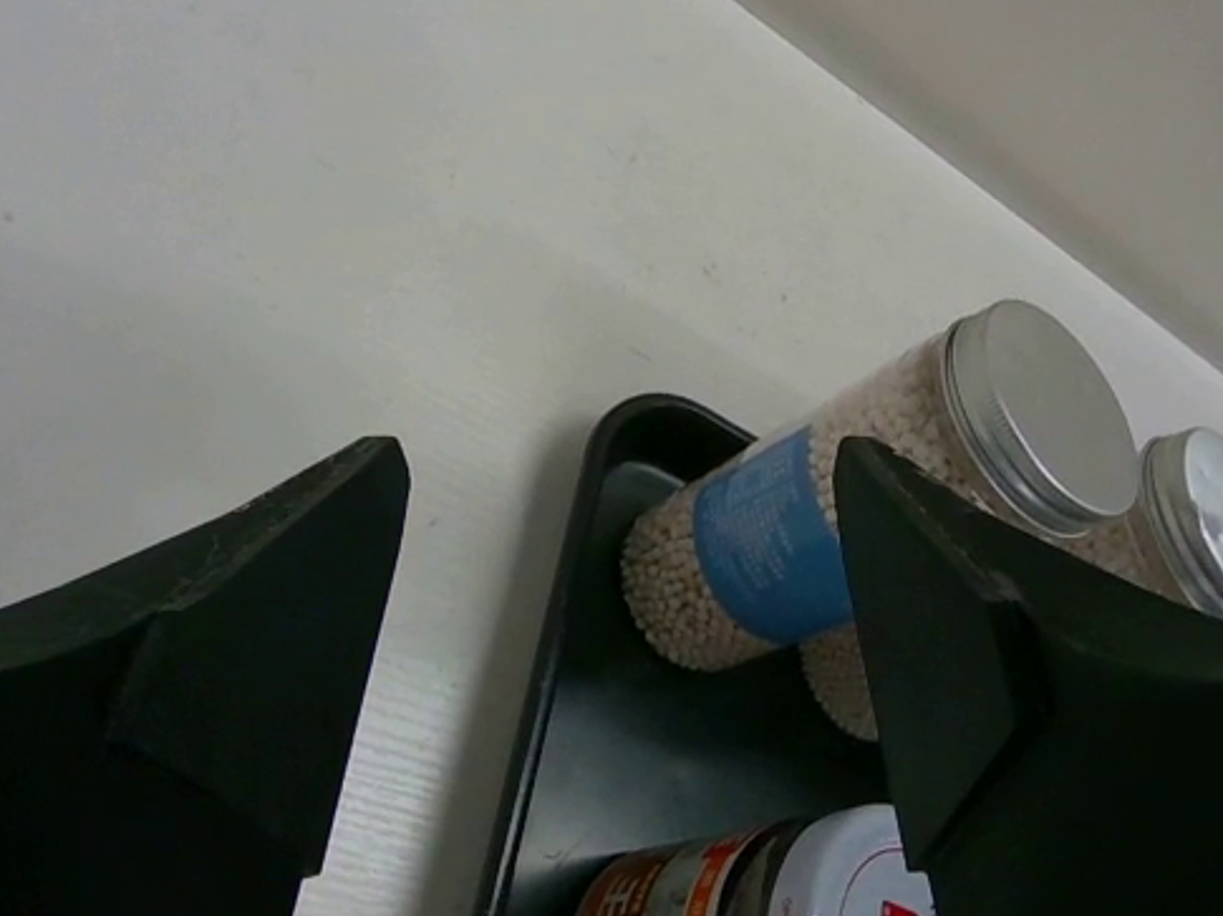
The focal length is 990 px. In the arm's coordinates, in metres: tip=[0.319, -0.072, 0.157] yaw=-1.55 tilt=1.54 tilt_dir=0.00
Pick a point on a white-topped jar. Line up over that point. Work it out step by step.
White-topped jar: pixel (1004, 410)
Going straight down, the gripper lands at: (282, 706)
Error right in the image ≈ 0.099 m
Error up in the image ≈ 0.044 m
Image right, in the arm's axes = (cos(yaw), sin(yaw)) = (cos(-1.55), sin(-1.55)) = (0.021, -1.000)
Image up, in the arm's axes = (-sin(yaw), cos(yaw)) = (1.000, 0.021)
Move = error right · image right + error up · image up = 0.099 · (0.021, -1.000) + 0.044 · (1.000, 0.021) = (0.046, -0.098) m
Target = tip + move = (0.319, -0.072) + (0.046, -0.098) = (0.365, -0.170) m
Length of the move = √(0.046² + (-0.098)²) = 0.108 m
Lined up to begin with (within 0.02 m)? 0.108 ≥ 0.02, so no
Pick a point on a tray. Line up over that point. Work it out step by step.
Tray: pixel (641, 753)
Going straight down, the gripper lands at: (282, 706)
Error right in the image ≈ 0.108 m
Error up in the image ≈ 0.006 m (measured in the arm's xy plane; from this camera angle, the point appears below the landing spot)
Image right, in the arm's axes = (cos(yaw), sin(yaw)) = (cos(-1.55), sin(-1.55)) = (0.021, -1.000)
Image up, in the arm's axes = (-sin(yaw), cos(yaw)) = (1.000, 0.021)
Move = error right · image right + error up · image up = 0.108 · (0.021, -1.000) + 0.006 · (1.000, 0.021) = (0.008, -0.108) m
Target = tip + move = (0.319, -0.072) + (0.008, -0.108) = (0.327, -0.180) m
Length of the move = √(0.008² + (-0.108)²) = 0.108 m
Lined up to begin with (within 0.02 m)? 0.108 ≥ 0.02, so no
